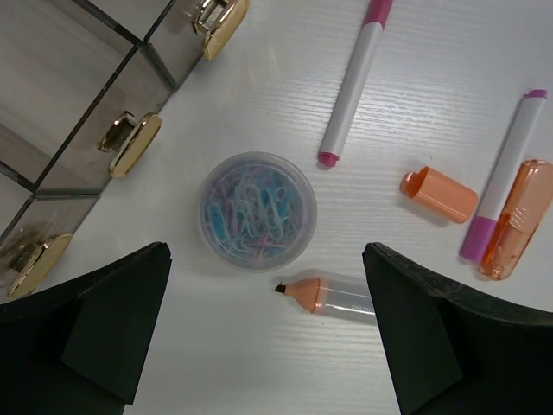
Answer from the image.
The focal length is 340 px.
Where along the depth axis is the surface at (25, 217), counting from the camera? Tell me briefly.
Looks like 5.8 inches.
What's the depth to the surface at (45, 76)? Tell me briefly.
Maybe 7.8 inches.
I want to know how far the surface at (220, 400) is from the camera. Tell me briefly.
Looks like 8.6 inches.
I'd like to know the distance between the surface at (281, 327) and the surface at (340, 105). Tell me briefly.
That's roughly 5.8 inches.
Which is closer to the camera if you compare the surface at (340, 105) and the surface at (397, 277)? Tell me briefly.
The surface at (397, 277), it seems.
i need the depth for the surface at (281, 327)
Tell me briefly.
Its depth is about 8.6 inches.
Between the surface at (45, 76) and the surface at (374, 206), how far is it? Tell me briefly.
Around 8.5 inches.
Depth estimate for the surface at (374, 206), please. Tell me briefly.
Depth: 8.7 inches.
